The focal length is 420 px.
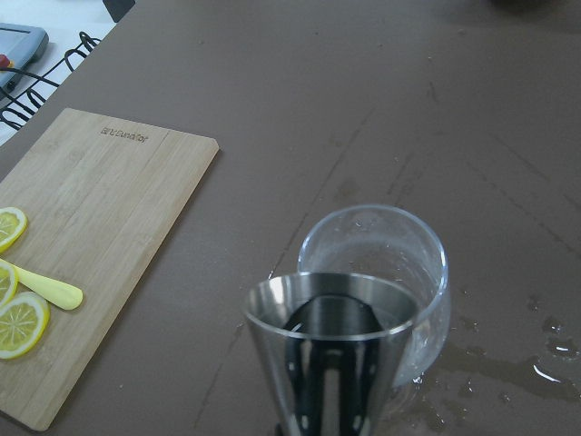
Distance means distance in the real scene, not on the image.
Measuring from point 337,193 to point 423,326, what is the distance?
0.263m

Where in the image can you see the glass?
(386, 244)

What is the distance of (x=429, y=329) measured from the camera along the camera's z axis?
19.3cm

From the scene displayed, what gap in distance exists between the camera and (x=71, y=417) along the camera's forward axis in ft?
1.190

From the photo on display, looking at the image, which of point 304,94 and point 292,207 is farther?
point 304,94

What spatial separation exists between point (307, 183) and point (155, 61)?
33.2cm

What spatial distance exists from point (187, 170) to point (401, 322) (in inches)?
13.97

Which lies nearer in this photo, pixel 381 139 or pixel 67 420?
pixel 67 420

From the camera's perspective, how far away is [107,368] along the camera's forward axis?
1.248 ft

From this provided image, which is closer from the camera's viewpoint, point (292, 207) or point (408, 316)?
point (408, 316)

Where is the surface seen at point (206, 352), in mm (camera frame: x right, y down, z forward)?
(-75, 117, 372)

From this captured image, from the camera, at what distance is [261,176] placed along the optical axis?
1.536ft

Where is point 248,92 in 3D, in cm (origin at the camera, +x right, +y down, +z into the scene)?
(-5.5, -16.6, 54.7)

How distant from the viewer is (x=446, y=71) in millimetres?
506

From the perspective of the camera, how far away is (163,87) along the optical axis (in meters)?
0.581

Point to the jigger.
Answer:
(326,350)

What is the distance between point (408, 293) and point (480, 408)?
0.659 feet

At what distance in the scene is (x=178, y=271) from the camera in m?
0.422

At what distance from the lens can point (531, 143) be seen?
43.1 centimetres
